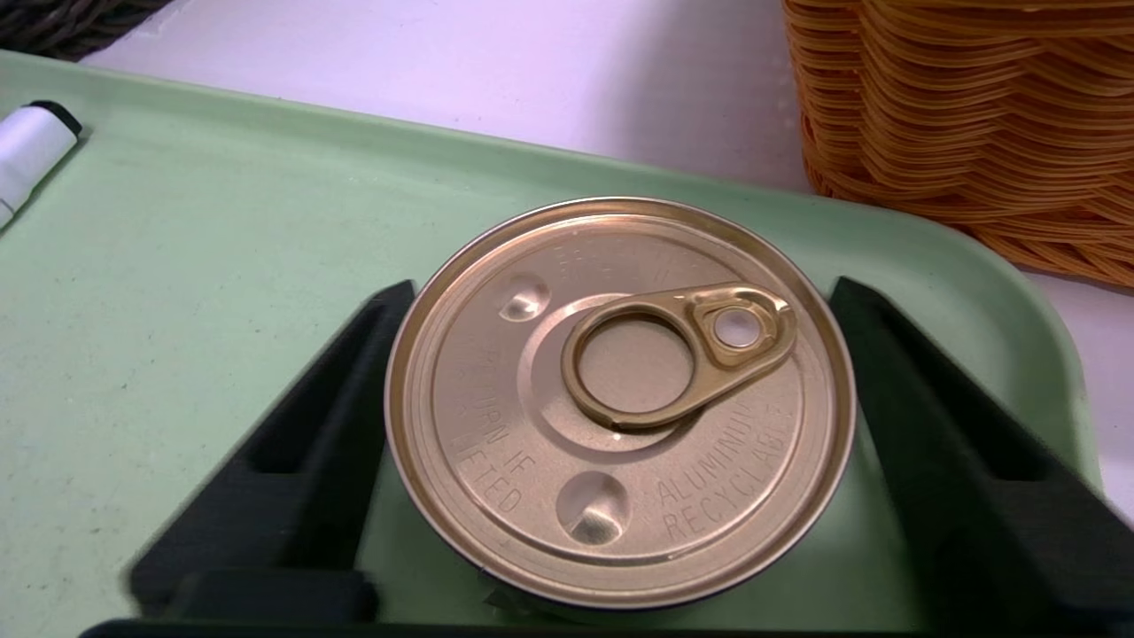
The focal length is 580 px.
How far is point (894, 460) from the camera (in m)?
0.092
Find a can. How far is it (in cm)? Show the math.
Position in the image: (620, 379)
Opposite edges: (385, 403), (855, 403)
Span in the image = 855 - 385 = 470 px
Physical span ≈ 7.1 cm
Distance = focal length × physical span / span in the image = 580 × 7.1 / 470 = 8.8 cm
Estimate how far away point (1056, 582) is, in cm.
6.0
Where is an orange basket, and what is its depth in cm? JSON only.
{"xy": [967, 94], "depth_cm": 9.1}
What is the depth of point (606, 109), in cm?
19.2
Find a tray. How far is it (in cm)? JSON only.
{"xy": [237, 209], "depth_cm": 16.7}
